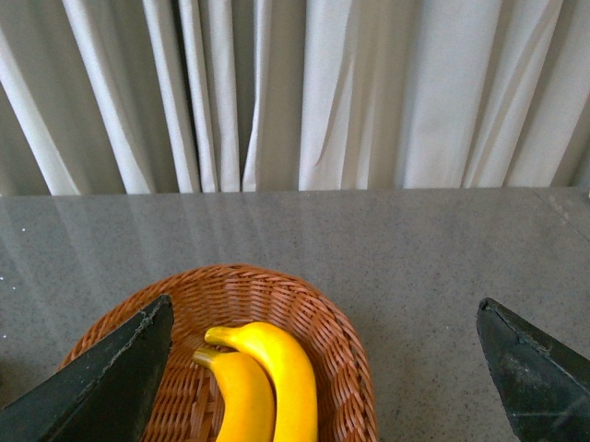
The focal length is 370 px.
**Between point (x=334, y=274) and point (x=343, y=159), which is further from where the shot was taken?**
point (x=343, y=159)

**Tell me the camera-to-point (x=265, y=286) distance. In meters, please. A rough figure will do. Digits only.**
0.37

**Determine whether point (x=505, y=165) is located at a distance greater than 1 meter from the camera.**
no

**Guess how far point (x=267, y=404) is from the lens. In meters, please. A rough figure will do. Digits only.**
0.28

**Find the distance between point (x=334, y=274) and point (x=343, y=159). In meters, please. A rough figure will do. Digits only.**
0.22

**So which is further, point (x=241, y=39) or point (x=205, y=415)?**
point (x=241, y=39)

